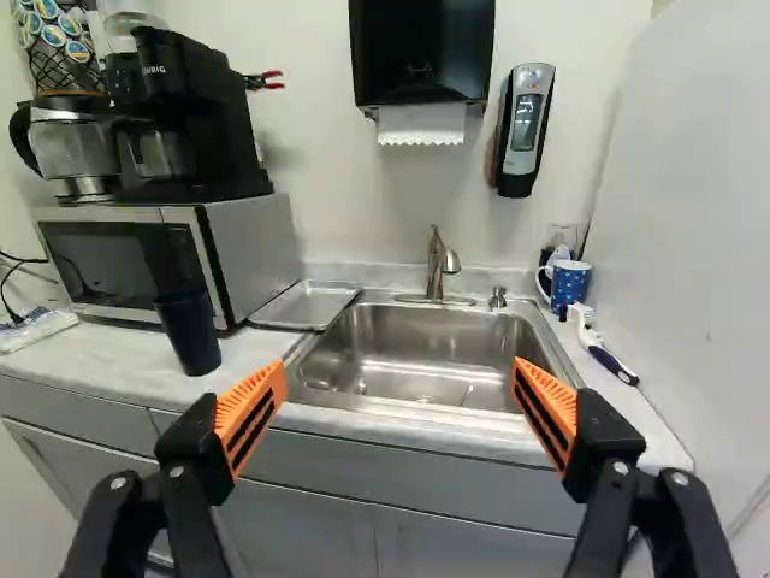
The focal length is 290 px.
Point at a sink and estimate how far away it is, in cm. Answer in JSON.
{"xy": [433, 343], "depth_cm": 91.5}
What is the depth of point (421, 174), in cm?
88.7
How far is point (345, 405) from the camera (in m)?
0.52
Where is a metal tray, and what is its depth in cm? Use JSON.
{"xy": [307, 307], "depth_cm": 88.0}
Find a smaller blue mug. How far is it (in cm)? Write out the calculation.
Position in the image: (568, 285)
Endpoints: (556, 262), (577, 301)
Apparent size = √((577 − 556)² + (301 − 262)²) = 44 px
Actual size ≈ 12.0 cm
Distance = focal length × actual size / apparent size = 290 × 12.0 / 44 = 79.1 cm
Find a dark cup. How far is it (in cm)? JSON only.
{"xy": [188, 331], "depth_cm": 54.7}
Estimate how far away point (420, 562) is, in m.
0.61
